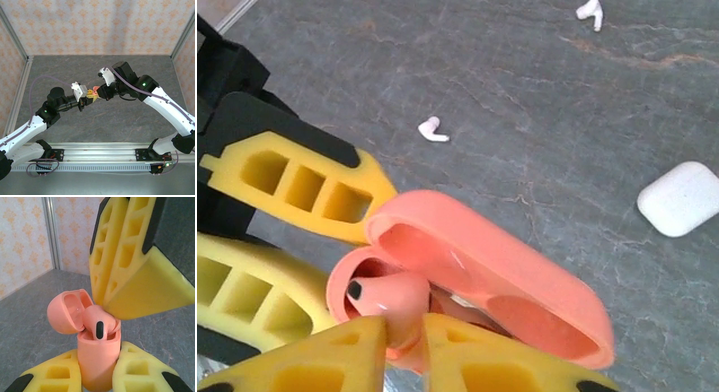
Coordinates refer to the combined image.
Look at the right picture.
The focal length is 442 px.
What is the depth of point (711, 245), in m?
0.337
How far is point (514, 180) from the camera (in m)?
0.404
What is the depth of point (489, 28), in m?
0.464
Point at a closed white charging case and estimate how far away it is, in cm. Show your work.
Location: (682, 198)
Edges: (649, 222), (716, 176)
Size in the image = √((716 − 649)² + (222 − 176)²) = 81 px
True size ≈ 6.0 cm
Depth = focal length × true size / size in the image = 442 × 6.0 / 81 = 32.7 cm
